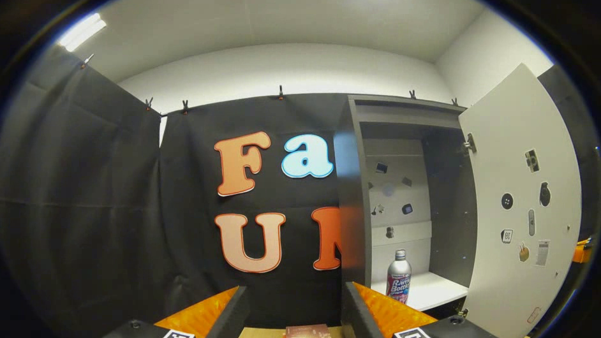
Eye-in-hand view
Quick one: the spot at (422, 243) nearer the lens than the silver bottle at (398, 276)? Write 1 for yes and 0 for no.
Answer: 0
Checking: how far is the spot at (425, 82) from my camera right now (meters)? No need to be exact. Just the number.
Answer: 1.48
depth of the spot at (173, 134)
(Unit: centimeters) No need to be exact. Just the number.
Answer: 95
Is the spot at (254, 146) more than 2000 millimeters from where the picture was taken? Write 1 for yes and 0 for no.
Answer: 0
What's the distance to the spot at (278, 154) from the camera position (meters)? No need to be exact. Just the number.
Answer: 0.94
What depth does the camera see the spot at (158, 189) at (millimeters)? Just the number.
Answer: 836
